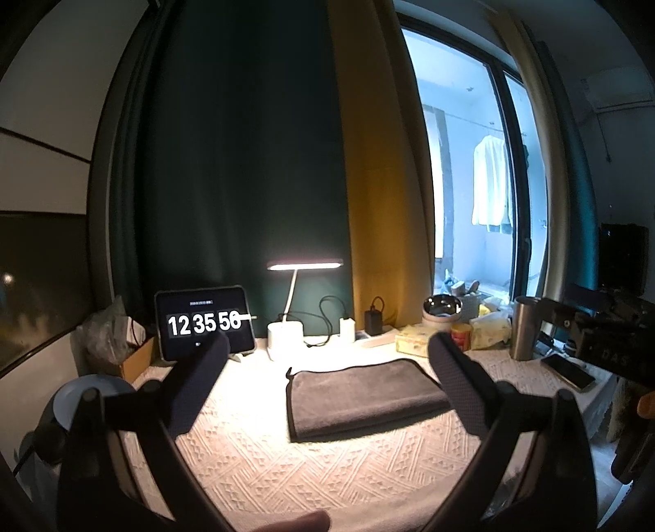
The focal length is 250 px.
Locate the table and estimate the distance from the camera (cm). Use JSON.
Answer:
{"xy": [262, 458], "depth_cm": 26.8}

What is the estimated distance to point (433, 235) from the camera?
70.3cm

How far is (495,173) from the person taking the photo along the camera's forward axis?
5.213 ft

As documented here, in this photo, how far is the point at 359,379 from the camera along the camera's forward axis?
1.585ft

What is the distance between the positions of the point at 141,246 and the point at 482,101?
3099mm

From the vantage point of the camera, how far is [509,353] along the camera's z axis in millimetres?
483

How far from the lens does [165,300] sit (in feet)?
1.73

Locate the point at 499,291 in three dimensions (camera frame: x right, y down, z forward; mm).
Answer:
(1686, 258, 2007)

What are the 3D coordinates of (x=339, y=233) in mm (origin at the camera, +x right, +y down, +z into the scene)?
(36, -83, 672)

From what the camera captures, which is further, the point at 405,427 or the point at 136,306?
the point at 136,306

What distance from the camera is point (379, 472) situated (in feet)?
0.80

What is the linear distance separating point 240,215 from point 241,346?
13.32 inches

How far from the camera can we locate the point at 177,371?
0.226 ft

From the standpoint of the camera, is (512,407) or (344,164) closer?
(512,407)

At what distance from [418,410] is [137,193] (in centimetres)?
81.8

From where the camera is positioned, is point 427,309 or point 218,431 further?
point 427,309

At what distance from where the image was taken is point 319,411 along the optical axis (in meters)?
0.37

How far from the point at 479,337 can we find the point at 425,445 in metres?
0.37
